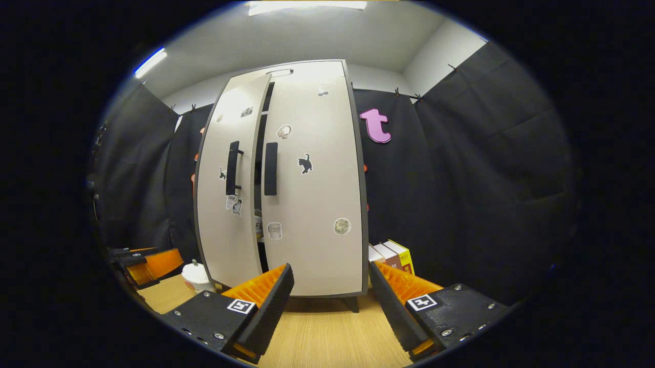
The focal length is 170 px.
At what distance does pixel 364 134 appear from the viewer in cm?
93.6

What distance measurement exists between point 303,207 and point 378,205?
0.58 meters

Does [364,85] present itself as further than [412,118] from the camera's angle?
Yes

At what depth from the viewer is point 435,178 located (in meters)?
0.90

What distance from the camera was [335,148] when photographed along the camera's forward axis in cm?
43.1

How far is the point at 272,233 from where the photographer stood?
0.39m

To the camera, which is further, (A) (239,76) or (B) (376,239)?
(B) (376,239)

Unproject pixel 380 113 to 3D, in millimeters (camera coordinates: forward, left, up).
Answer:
(976, -360, 586)

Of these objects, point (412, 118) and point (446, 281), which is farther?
point (412, 118)

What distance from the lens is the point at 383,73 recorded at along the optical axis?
1.72 m

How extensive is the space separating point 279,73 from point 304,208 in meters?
0.63

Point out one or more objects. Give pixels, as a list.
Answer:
- wooden table (322,337)
- white shoe (259,225)

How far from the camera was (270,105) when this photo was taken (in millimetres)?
448

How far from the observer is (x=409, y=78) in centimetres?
166.1

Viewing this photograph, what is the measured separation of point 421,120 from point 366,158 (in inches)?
25.75

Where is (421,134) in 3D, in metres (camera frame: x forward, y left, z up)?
(0.968, -0.668, 0.432)

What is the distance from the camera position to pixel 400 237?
83.6 cm

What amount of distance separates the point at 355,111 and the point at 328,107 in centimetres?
8.7
